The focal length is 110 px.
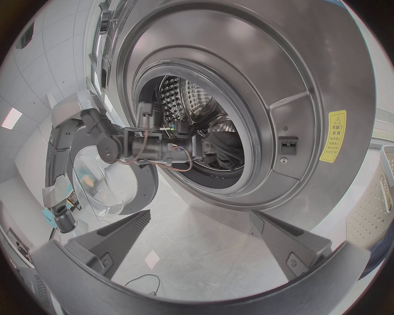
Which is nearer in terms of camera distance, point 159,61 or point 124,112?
point 159,61

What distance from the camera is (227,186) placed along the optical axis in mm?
237

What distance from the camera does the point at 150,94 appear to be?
0.218m

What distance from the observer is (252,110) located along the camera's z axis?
0.099 m

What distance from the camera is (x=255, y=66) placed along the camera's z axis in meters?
0.068

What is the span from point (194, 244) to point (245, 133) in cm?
56.5

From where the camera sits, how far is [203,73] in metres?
0.096

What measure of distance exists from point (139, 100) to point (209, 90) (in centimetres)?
18.1

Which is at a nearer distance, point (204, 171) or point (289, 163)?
point (289, 163)

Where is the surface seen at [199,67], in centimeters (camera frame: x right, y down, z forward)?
(0.2, -9.7, 9.3)

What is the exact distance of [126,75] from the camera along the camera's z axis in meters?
0.168

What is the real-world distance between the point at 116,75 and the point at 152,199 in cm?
47.7

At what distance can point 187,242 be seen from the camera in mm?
459

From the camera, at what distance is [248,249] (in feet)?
1.074

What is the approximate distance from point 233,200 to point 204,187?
0.093 m

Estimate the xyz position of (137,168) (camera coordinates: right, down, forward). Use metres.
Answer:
(-0.218, 0.042, 0.357)

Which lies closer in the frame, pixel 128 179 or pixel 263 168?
pixel 263 168

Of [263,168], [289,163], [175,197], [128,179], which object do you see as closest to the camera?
[289,163]

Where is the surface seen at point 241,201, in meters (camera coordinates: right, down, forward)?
(0.103, 0.104, 0.229)

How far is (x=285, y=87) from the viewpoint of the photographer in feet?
0.207

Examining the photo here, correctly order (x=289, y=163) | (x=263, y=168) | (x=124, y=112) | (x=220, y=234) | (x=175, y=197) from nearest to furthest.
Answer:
(x=289, y=163), (x=263, y=168), (x=124, y=112), (x=220, y=234), (x=175, y=197)

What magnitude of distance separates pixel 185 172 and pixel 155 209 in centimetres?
59.2

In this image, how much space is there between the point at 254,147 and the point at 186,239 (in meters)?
0.580
